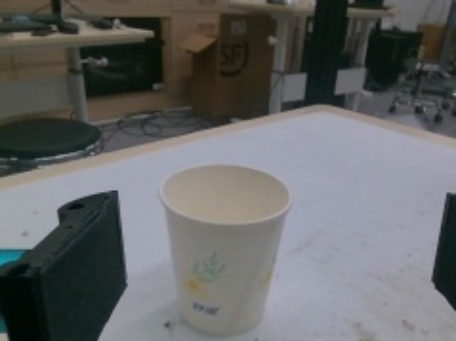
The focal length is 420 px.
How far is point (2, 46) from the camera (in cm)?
118.9
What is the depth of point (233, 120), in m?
2.661
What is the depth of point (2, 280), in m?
0.064
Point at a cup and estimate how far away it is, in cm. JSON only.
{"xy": [226, 242], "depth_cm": 19.8}
